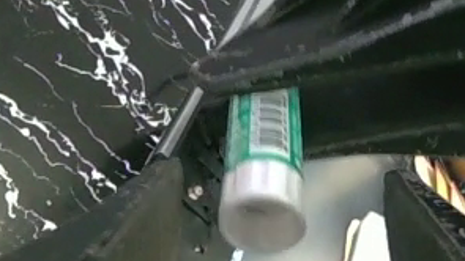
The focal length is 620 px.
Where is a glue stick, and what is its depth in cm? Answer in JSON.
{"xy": [262, 165], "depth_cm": 13.8}
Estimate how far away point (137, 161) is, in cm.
56.0
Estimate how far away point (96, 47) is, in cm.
58.5
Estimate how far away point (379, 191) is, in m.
0.90
